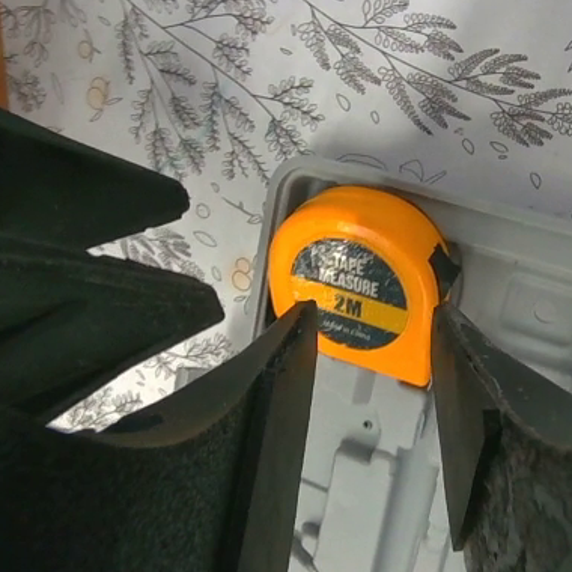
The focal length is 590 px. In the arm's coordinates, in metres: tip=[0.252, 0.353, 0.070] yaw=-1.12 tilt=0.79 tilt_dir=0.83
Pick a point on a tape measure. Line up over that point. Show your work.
Tape measure: pixel (359, 250)
Going straight down, the gripper lands at: (406, 291)
Offset right in the image ~ -0.014 m
Offset up in the image ~ 0.011 m
Image right, in the arm's axes = (cos(yaw), sin(yaw)) = (cos(-1.12), sin(-1.12)) = (0.436, -0.900)
Image up, in the arm's axes = (-sin(yaw), cos(yaw)) = (0.900, 0.436)
Move = offset right * image right + offset up * image up = -0.014 * (0.436, -0.900) + 0.011 * (0.900, 0.436) = (0.004, 0.017) m
Target = tip + move = (0.252, 0.353) + (0.004, 0.017) = (0.256, 0.370) m
Length of the move = sqrt(0.004**2 + 0.017**2) = 0.017 m
Lined up already (within 0.02 m)? 0.017 < 0.02, so yes
